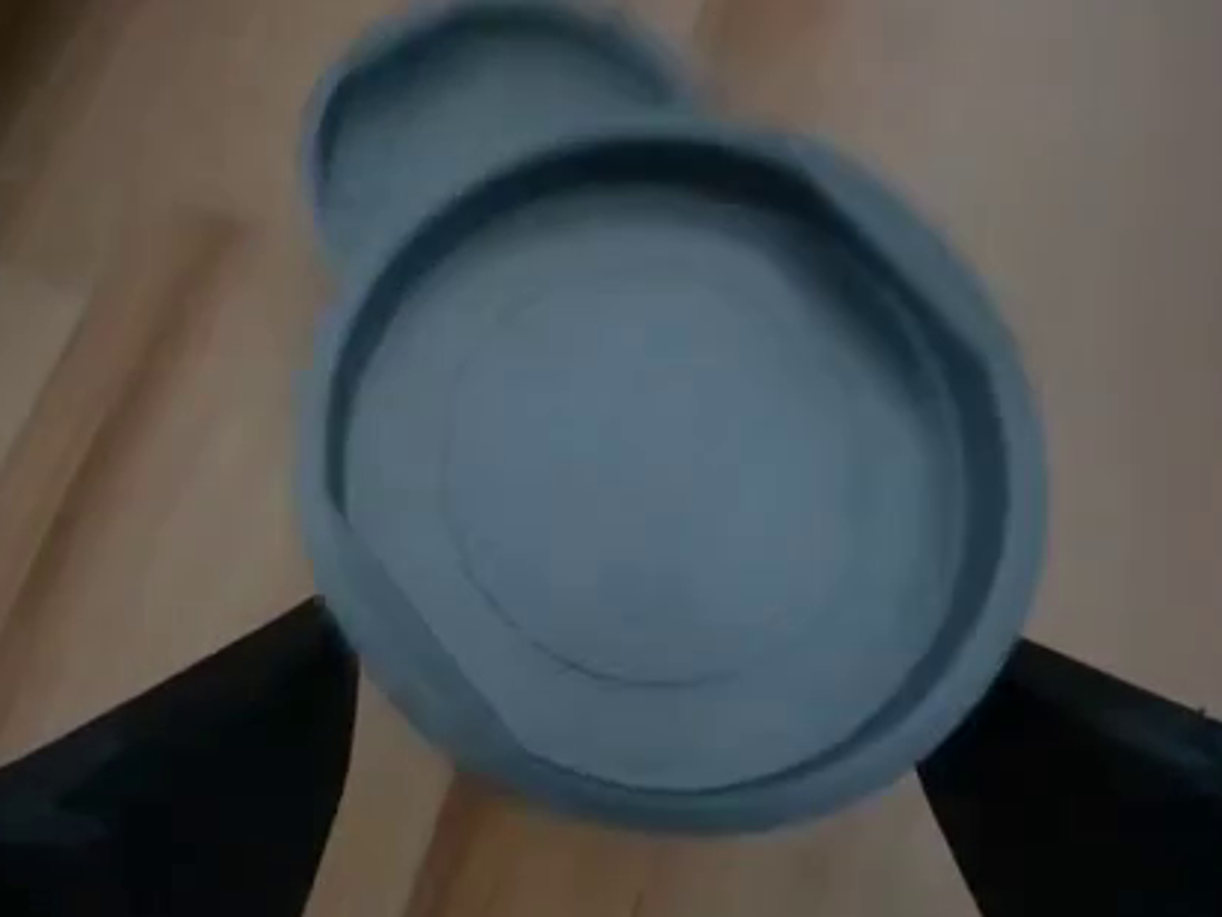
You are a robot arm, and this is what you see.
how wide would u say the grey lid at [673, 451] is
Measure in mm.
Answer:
62
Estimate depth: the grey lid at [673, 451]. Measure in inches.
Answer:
3.4
